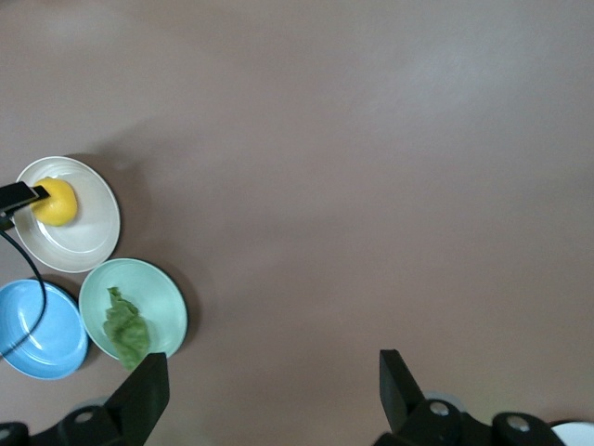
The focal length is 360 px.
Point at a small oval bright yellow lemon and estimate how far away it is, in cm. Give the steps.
Position in the image: (57, 209)
Edge pixels: (54, 178), (54, 225)
Span in the image = 225 - 178 = 47 px
Physical span: about 7.6 cm
Depth = focal length * physical span / span in the image = 360 * 7.6 / 47 = 58.2 cm
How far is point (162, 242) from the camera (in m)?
0.616
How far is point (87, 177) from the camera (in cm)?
60.2
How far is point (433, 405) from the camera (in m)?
0.105
